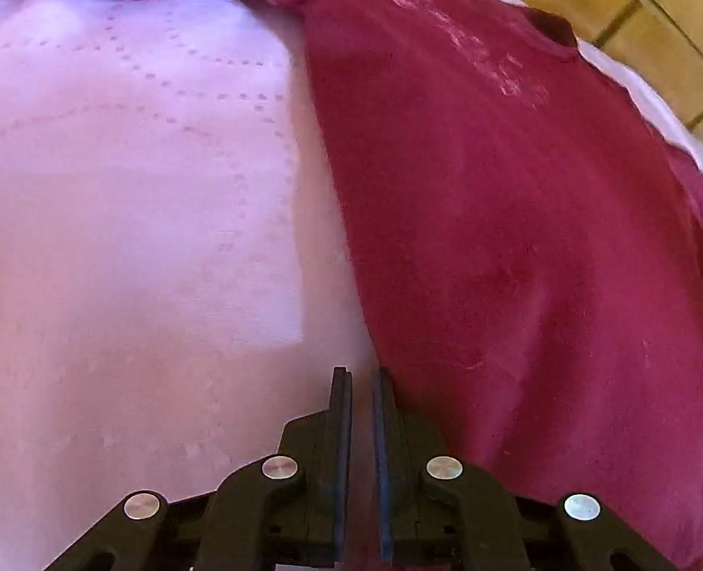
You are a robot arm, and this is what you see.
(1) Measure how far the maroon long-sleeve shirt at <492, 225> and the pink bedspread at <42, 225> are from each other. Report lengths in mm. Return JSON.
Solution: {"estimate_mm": 152}
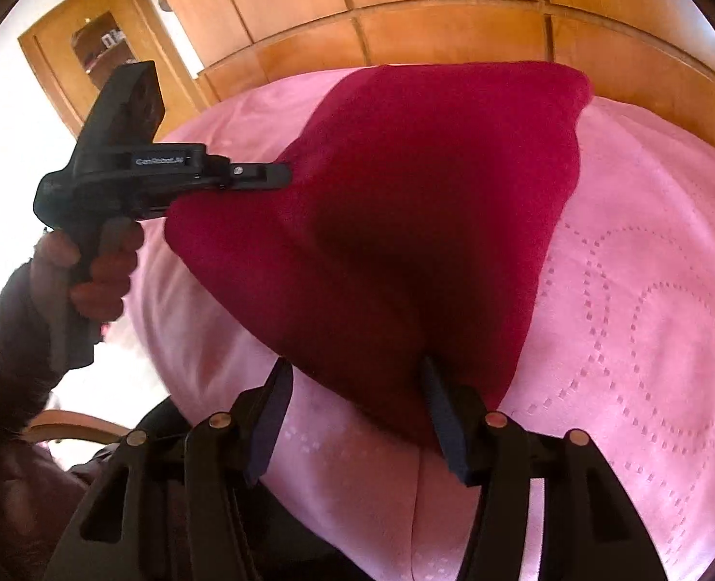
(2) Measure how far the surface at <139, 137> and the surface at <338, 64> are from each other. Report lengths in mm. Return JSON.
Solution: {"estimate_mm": 549}
